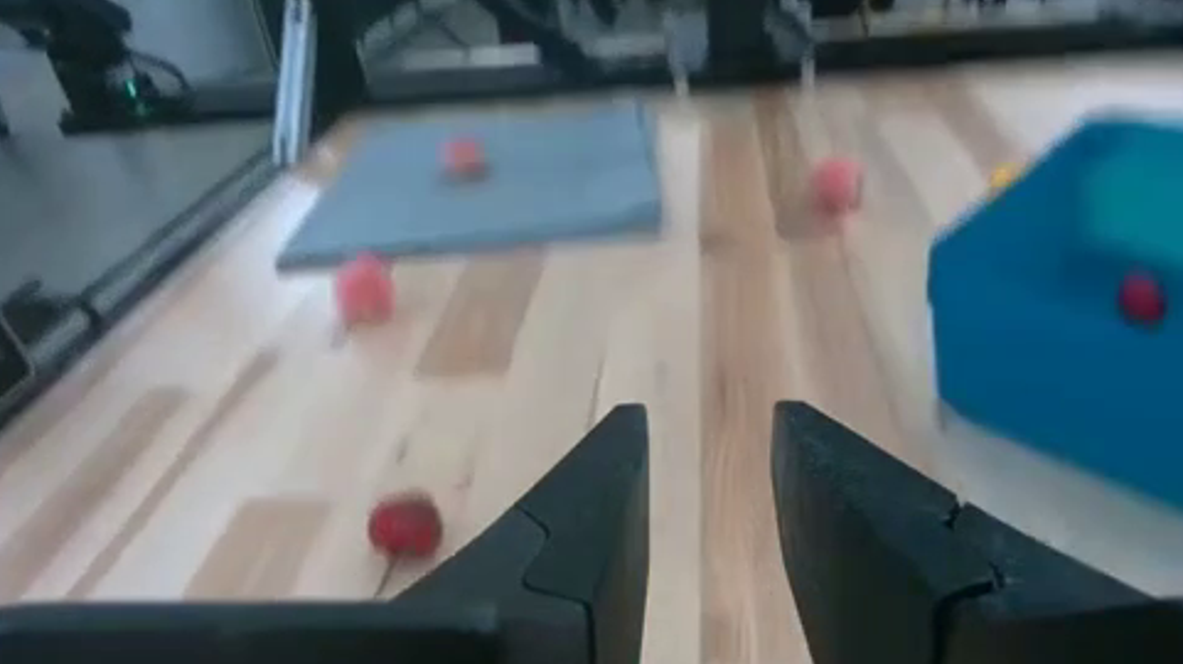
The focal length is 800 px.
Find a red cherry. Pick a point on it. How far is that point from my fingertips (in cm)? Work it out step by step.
Where the fingertips would meet: pixel (712, 429), depth ≈ 10.9 cm
Red cherry: pixel (404, 515), depth ≈ 26.7 cm
Forward = object depth - fingertip depth = 26.7 - 10.9 = 15.8 cm
Right of the fingertips ≈ -8.8 cm
Down from the fingertips ≈ 5.6 cm
Total distance = √(forward² + right² + down²) = √(15.8² + (-8.8)² + 5.6²) = 18.9 cm
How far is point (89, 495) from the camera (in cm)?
31.6
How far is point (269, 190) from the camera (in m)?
0.581
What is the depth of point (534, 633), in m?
0.039
